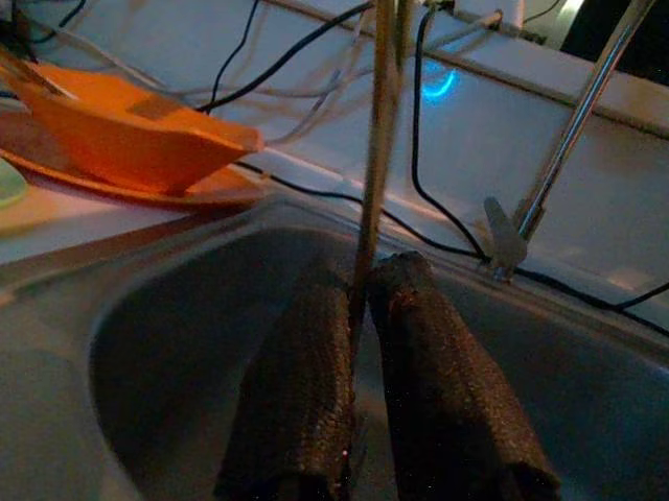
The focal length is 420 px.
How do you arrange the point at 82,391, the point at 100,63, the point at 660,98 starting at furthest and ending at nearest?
the point at 100,63, the point at 660,98, the point at 82,391

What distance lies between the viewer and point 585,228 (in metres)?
0.453

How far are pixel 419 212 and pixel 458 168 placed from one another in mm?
64

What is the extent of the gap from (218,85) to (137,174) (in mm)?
256

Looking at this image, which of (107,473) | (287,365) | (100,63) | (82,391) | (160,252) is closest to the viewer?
(287,365)

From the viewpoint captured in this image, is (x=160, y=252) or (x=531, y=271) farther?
(x=531, y=271)

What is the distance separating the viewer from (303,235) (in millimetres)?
398

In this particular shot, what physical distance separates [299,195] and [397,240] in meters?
0.123

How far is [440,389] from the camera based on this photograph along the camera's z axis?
0.060 m

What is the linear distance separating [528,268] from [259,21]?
1.368 feet

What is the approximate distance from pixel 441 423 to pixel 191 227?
10.07 inches

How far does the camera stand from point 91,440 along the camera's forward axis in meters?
0.109

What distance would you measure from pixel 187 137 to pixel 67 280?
0.123 m

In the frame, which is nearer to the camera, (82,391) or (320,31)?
(82,391)

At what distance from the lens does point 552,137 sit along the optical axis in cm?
44.1

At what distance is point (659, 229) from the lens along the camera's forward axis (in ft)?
1.428

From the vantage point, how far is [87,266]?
19.1 centimetres

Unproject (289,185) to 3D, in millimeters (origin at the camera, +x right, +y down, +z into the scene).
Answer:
(-52, -68, 500)

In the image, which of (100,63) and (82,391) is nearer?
(82,391)

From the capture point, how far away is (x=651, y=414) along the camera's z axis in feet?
1.183

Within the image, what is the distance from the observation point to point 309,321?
0.069 metres

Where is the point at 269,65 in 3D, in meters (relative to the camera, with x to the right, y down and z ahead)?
(-0.075, -0.208, 0.490)

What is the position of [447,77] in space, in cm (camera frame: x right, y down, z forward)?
(12.4, -17.7, 44.9)
